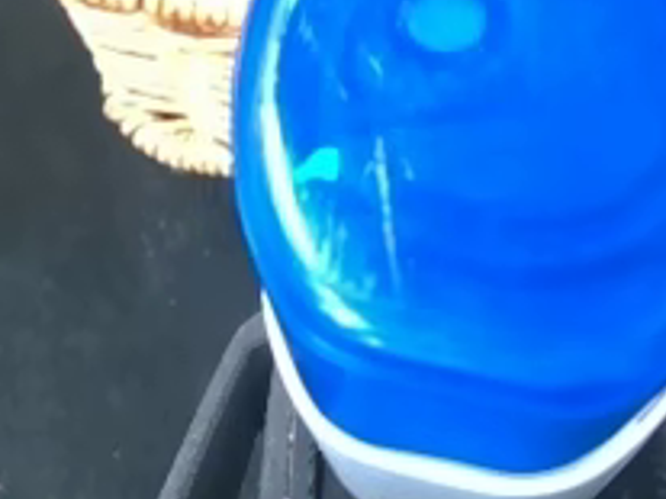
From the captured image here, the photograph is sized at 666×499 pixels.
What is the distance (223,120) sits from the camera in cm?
22.0

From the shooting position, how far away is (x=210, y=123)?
22.2 cm

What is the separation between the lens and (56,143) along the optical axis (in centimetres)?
24.7

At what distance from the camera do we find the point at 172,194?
23.9cm

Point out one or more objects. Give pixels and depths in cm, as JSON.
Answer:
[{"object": "bottle", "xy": [526, 149], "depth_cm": 5.6}]

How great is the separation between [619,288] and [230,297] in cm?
17.7

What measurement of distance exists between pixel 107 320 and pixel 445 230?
0.597 feet

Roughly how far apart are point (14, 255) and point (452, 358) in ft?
0.64

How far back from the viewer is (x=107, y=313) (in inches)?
9.06

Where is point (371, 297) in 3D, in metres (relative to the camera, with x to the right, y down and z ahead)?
(0.002, 0.003, 0.058)

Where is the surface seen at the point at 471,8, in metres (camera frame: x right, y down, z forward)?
(0.008, -0.013, 0.058)

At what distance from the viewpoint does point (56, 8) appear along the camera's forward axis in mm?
260

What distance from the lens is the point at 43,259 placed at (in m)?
0.24

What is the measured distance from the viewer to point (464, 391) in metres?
0.06
